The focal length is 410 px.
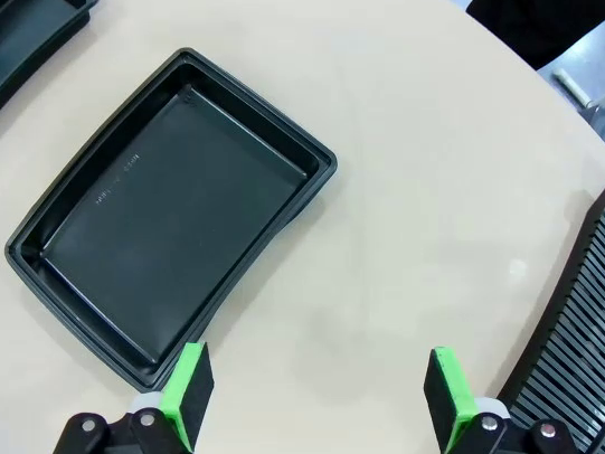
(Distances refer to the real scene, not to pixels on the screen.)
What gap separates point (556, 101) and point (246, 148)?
30.2 cm

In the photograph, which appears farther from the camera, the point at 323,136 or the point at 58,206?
the point at 323,136

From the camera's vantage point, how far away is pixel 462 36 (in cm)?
32.4

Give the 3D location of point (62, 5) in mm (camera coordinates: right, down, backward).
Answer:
(-222, -207, -281)

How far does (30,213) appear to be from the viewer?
21.7 centimetres

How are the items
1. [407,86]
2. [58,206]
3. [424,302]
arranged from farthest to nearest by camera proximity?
[407,86] → [424,302] → [58,206]

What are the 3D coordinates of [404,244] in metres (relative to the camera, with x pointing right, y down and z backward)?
(0.072, 0.012, -0.278)

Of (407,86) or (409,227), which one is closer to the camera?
(409,227)

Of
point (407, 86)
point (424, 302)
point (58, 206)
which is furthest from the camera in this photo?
point (407, 86)

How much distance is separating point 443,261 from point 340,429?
0.14 m

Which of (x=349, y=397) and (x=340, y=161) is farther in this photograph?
(x=340, y=161)

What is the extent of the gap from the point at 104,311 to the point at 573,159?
1.364 ft

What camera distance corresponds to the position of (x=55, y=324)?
0.24m

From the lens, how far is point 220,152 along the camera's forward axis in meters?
0.27

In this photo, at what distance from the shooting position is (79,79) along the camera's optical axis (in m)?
0.27

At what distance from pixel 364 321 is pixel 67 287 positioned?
0.672ft

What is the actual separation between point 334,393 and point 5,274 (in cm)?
25.6

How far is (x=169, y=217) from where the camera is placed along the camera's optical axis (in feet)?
0.85

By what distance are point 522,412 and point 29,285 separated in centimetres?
35.3

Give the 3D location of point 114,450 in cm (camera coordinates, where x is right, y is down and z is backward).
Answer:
(-4.9, 5.6, -8.3)

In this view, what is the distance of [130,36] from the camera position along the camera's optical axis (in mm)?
283

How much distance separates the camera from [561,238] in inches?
11.71

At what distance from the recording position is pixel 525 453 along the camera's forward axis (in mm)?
79
